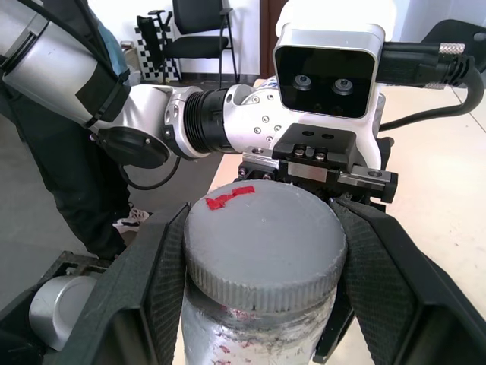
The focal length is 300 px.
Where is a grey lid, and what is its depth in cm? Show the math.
Location: (266, 252)
Endpoints: (185, 246), (345, 246)
Size in the image = 345 − 185 = 160 px
Physical size ≈ 4.4 cm
Depth = focal length × physical size ÷ size in the image = 300 × 4.4 ÷ 160 = 8.2 cm
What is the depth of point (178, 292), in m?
0.08
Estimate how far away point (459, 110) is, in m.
0.15
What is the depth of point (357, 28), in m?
0.11
